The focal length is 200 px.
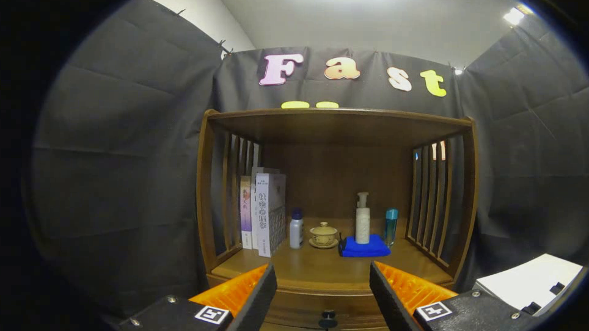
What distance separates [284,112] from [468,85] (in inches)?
57.24

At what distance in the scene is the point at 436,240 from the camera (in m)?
0.376

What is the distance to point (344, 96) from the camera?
3.663 ft

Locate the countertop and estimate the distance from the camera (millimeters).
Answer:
(314, 267), 414 millimeters

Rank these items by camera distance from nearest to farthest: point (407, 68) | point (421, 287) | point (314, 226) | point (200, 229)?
1. point (421, 287)
2. point (200, 229)
3. point (314, 226)
4. point (407, 68)

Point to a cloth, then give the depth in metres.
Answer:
(365,248), 0.480 metres

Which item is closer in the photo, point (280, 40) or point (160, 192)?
point (160, 192)

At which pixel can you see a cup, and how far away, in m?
[324,234], 0.521 m

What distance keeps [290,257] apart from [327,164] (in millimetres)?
361

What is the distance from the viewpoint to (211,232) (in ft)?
1.232

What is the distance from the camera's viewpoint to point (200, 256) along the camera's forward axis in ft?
2.914

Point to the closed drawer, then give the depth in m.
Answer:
[316,311], 0.291 m

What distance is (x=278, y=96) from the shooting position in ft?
3.787

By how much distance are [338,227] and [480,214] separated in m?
0.885

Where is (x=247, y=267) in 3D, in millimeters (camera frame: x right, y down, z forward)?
(-119, 268, 404)

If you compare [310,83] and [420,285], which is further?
[310,83]

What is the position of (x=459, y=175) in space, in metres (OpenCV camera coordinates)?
(0.965, 0.046, 0.889)

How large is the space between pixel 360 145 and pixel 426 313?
0.627m

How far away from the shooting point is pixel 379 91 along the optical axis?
110.0 centimetres

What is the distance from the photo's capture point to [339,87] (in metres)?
1.133

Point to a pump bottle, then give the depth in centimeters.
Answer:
(362,218), 54.6 centimeters

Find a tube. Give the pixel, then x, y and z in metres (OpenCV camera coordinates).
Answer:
(390,225), at (0.279, 0.198, 0.513)

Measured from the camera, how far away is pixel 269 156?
0.704 m
